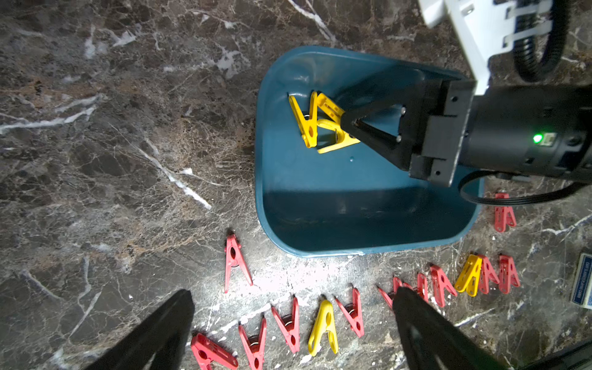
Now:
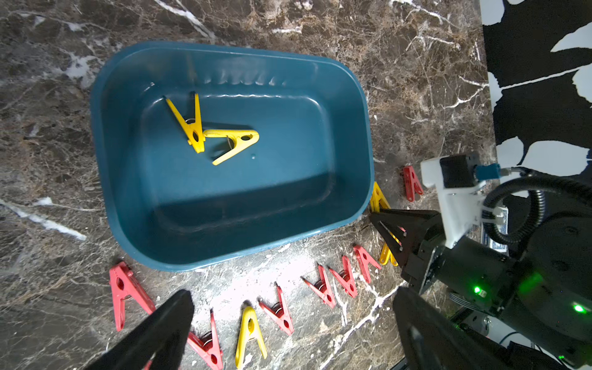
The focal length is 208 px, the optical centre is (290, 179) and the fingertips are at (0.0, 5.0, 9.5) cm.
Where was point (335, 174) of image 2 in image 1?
[427, 189]
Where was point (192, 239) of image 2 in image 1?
[293, 227]
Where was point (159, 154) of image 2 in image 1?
[276, 145]
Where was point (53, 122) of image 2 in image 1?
[202, 105]
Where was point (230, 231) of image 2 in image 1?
[322, 228]
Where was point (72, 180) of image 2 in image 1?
[208, 157]
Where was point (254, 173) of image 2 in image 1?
[350, 174]
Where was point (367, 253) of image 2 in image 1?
[445, 276]
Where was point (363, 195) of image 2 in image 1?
[459, 221]
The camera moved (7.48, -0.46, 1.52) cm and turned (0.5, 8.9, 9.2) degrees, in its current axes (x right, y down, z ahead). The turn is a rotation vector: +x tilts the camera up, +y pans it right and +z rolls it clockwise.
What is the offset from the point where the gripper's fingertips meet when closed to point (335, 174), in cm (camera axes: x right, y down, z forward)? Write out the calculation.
Same point in image 1: (427, 189)
Lens distortion: small
Corrected for the turn = (427, 189) rotated by (-0.5, -8.9, -9.2) degrees = (385, 172)
Disparity in x = 385 − 335 = 50 px
Pixels from centre = 385 − 290 = 95 px
Depth = (focal length × move right − pixels from centre × move ahead) / disparity = (208 × 7.48 − 95 × 1.52) / 50 = (1555.84 − 144.4) / 50 = 1411.44 / 50 = 28.2 cm
Right of the camera = (x − centre x) × depth / focal length = (335 − 290) × 28.2 / 208 = 6.1 cm
Down from the camera = (y − centre y) × depth / focal length = (174 − 179) × 28.2 / 208 = -0.7 cm
Offset = (right, down, depth) − fingertips = (6.1, -0.7, 28.2) − (0.0, 5.0, 9.5) = (6.1, -5.7, 18.7) cm
Would closing now pinch that exact spot? no
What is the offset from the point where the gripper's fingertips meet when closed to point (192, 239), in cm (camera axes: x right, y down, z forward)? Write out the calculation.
Same point in image 1: (293, 227)
Lens distortion: small
Corrected for the turn = (293, 227) rotated by (-0.5, -8.9, -9.2) degrees = (269, 231)
Disparity in x = 269 − 192 = 77 px
Pixels from centre = 269 − 290 = -21 px
Depth = (focal length × move right − pixels from centre × move ahead) / disparity = (208 × 7.48 − (-21) × 1.52) / 77 = (1555.84 − (-31.92)) / 77 = 1587.76 / 77 = 20.6 cm
Right of the camera ≈ -9.7 cm
Down from the camera ≈ 5.6 cm
Offset = (right, down, depth) − fingertips = (-9.7, 5.6, 20.6) − (0.0, 5.0, 9.5) = (-9.7, 0.6, 11.1) cm
Would closing now pinch that exact spot? no
